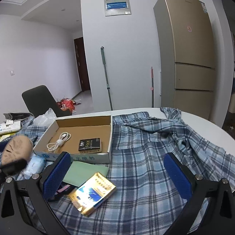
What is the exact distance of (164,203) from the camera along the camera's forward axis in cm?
15.2

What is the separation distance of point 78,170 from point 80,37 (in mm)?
4435

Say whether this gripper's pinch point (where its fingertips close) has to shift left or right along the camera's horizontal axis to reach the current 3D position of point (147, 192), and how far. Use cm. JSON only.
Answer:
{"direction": "right", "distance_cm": 5.8}

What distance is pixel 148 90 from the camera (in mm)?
1407

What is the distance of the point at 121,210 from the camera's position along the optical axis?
15.3 cm

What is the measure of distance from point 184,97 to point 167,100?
0.819ft

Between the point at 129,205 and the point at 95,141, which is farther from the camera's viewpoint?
the point at 95,141

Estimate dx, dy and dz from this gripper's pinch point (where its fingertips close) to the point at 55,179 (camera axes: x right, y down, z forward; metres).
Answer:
(-0.051, 0.010, -0.058)

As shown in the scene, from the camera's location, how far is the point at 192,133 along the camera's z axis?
253 mm

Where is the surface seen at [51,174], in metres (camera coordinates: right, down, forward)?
(-0.051, 0.044, 0.067)

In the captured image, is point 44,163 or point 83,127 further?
point 83,127

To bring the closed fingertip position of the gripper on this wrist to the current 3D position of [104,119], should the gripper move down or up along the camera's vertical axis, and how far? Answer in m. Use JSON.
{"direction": "up", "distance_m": 0.032}

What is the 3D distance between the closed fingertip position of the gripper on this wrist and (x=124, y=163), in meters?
0.155

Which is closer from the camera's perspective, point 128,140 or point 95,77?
point 128,140

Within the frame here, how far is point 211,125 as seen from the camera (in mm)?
346

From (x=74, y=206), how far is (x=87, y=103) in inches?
115.46

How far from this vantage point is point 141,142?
12.93 inches

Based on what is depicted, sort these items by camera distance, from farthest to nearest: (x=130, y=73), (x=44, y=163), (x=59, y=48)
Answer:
(x=59, y=48), (x=130, y=73), (x=44, y=163)

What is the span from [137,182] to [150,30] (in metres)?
1.532

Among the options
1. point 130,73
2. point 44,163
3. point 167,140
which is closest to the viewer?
point 44,163

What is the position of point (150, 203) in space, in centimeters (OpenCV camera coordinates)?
(6.3, 16.2, 15.7)

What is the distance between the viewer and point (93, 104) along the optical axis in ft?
5.038

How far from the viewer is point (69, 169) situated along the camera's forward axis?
0.765 feet

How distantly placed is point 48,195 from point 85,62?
4287 mm

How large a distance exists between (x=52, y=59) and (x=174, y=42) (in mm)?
2759

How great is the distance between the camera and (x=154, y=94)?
1421 millimetres

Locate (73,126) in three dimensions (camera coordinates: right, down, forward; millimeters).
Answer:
(-177, 37, 425)
